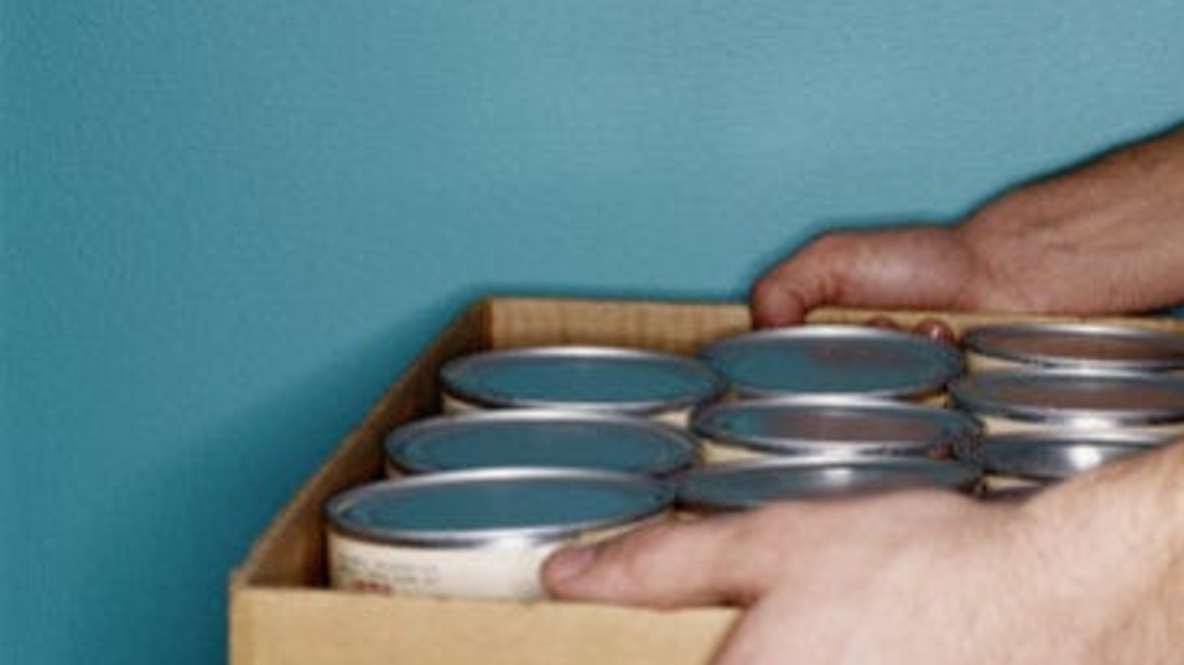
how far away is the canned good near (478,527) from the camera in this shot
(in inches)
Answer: 30.9 in
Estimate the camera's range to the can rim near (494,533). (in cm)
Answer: 77.2 cm
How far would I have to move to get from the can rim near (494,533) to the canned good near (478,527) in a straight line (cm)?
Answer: 1.4 cm
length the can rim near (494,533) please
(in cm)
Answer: 7.5 cm
